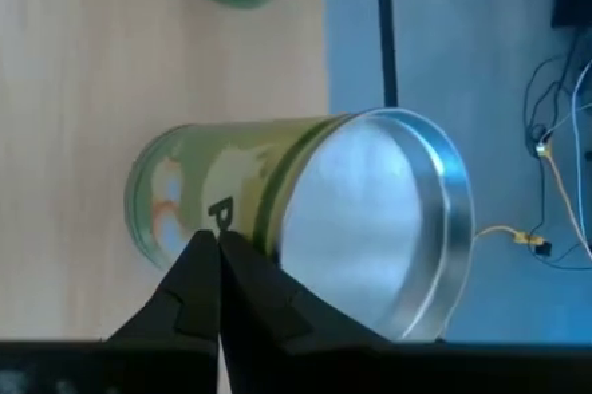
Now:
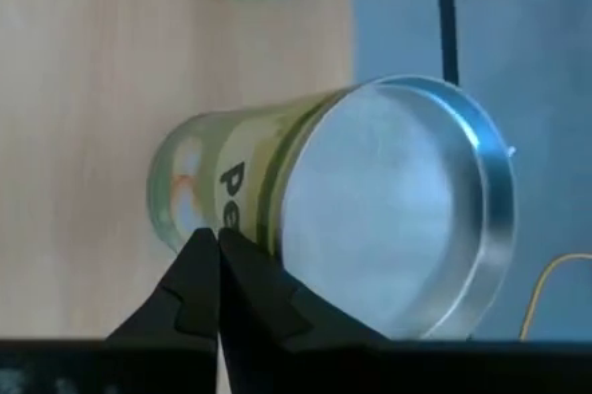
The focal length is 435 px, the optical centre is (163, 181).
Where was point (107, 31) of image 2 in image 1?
[102, 40]
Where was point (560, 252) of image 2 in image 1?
[483, 223]
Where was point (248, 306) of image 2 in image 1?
on the gripper
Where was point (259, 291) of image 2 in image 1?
on the gripper
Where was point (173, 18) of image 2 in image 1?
[164, 26]
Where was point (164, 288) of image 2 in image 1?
on the gripper
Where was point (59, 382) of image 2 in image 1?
on the gripper
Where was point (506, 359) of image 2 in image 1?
on the gripper
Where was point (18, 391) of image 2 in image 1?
on the gripper
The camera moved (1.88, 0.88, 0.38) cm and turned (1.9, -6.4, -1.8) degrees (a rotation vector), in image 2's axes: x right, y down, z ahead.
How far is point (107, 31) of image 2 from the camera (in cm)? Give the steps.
Match in image 1: (102, 40)
Lens distortion: small
With the camera's turn undone = (102, 40) rotated by (-1.9, 6.4, 1.8) degrees = (155, 56)
Disparity in x = 155 - 107 = 48 px
Pixels from centre = 155 - 163 = -8 px
Depth = (focal length × move right - pixels from centre × move ahead) / disparity = (435 × 1.88 - (-8) × 0.38) / 48 = (817.8 - (-3.04)) / 48 = 820.84 / 48 = 17.1 cm
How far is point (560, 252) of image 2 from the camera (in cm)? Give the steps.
Match in image 1: (483, 223)
Lens distortion: too large to triangulate
Estimated depth ≈ 170.9 cm
